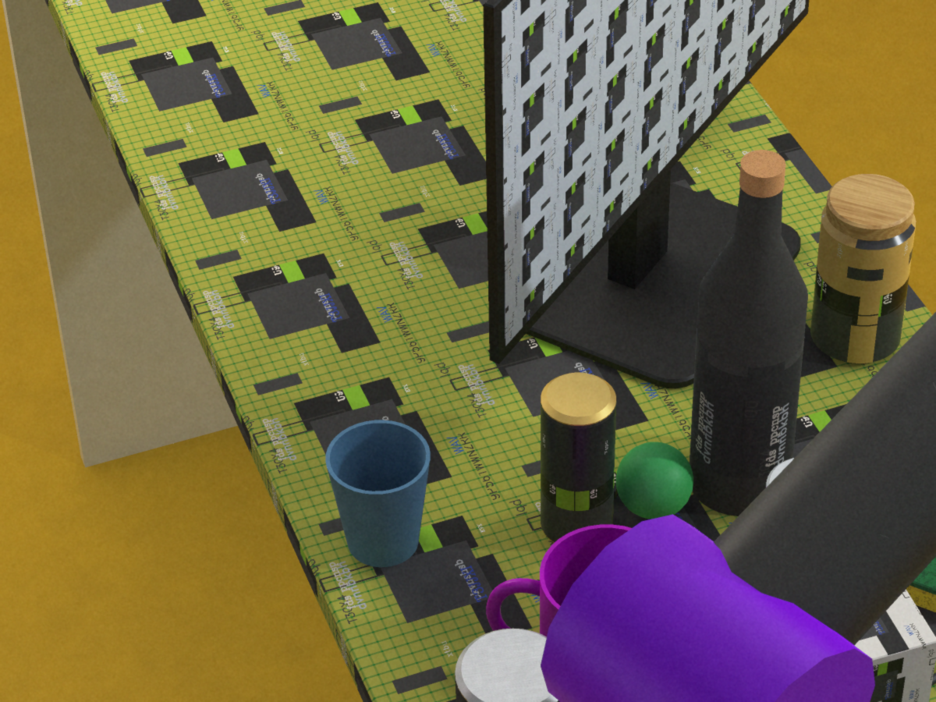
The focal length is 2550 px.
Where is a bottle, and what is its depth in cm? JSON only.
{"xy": [748, 349], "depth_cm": 176.4}
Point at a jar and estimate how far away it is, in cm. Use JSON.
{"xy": [863, 268], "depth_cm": 192.2}
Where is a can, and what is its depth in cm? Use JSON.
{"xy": [576, 454], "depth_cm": 178.5}
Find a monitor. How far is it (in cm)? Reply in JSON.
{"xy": [607, 167], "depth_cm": 188.3}
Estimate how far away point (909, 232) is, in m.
1.920
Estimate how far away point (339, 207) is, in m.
2.149
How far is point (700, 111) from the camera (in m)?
2.010
